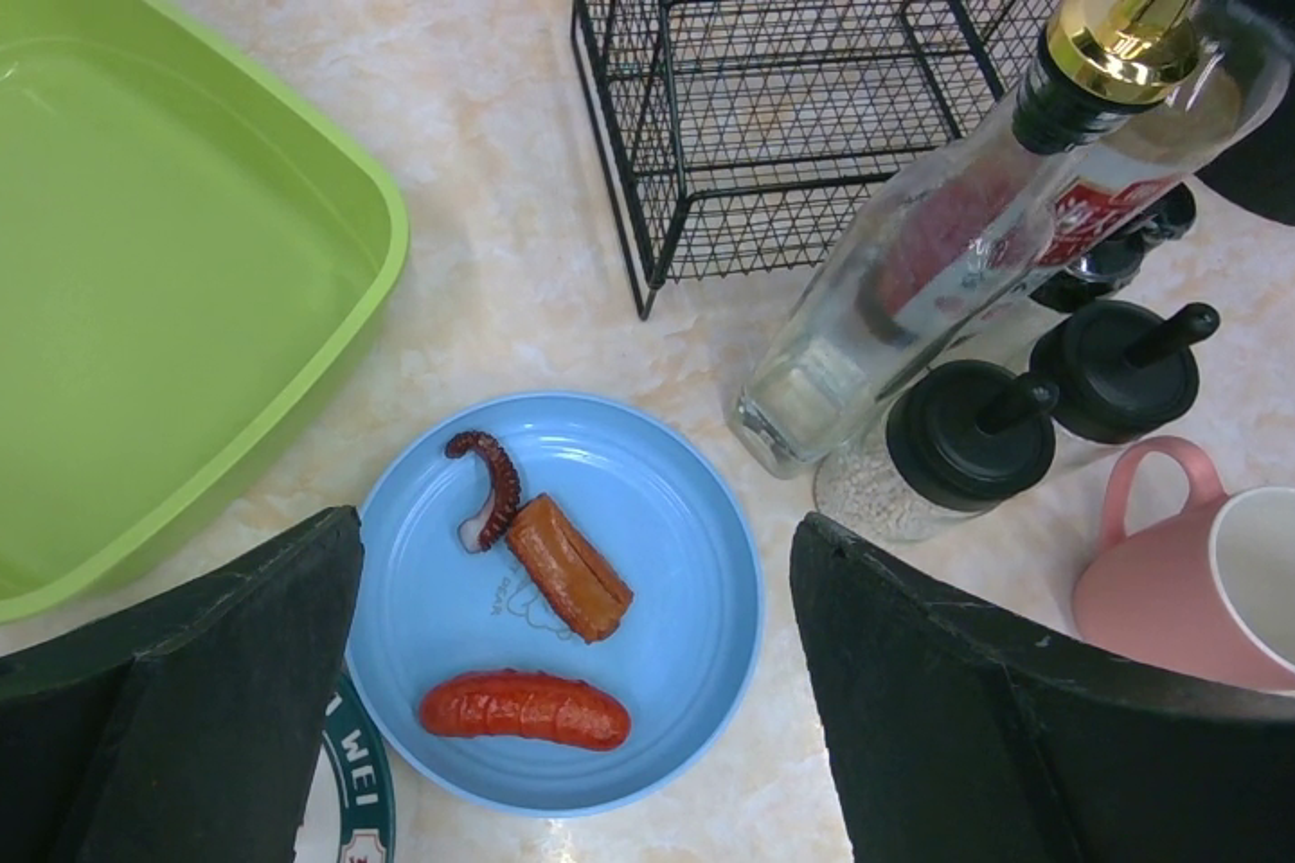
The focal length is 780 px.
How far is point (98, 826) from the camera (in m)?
0.067
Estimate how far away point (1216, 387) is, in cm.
46.2
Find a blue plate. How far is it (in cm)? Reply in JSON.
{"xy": [452, 612], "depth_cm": 37.8}
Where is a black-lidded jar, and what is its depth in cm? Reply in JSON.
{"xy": [955, 450], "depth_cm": 31.1}
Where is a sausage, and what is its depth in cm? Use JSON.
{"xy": [531, 705], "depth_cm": 34.3}
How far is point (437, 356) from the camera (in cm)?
43.4
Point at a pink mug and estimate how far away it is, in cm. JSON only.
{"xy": [1198, 588], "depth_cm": 31.6}
